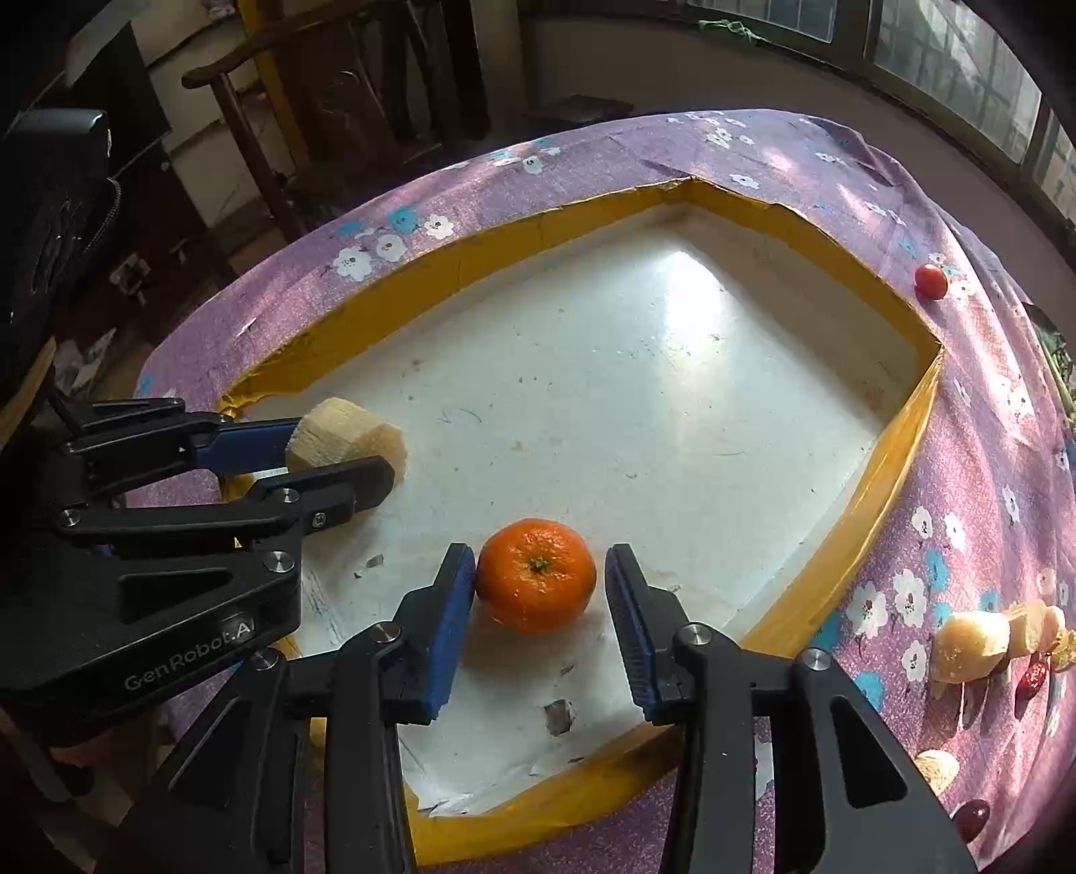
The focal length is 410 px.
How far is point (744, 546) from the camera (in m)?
0.136
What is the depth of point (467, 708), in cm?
11.5
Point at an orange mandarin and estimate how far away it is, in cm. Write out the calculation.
Location: (539, 575)
Endpoints: (483, 602), (588, 550)
Apparent span = √((588 − 483)² + (602 − 550)²) = 117 px
Physical span ≈ 3.3 cm
Depth = focal length × physical span / apparent span = 410 × 3.3 / 117 = 11.6 cm
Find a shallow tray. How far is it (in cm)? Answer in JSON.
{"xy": [868, 511], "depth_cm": 9.8}
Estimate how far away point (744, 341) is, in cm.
18.0
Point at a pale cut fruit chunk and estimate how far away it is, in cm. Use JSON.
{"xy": [350, 431], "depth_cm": 13.2}
